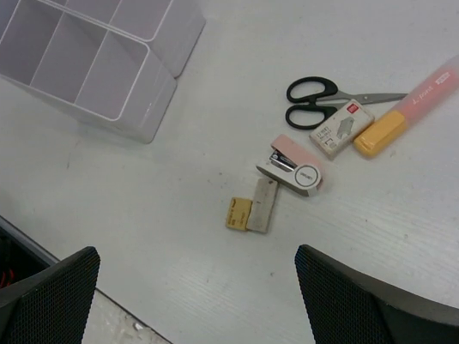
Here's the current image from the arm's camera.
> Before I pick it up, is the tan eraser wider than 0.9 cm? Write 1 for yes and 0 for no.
1
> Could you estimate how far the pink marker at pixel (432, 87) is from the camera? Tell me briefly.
29.9 cm from the camera.
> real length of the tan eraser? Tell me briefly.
Somewhere around 3.2 cm.
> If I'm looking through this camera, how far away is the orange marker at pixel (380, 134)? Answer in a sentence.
It's about 30.4 cm away.
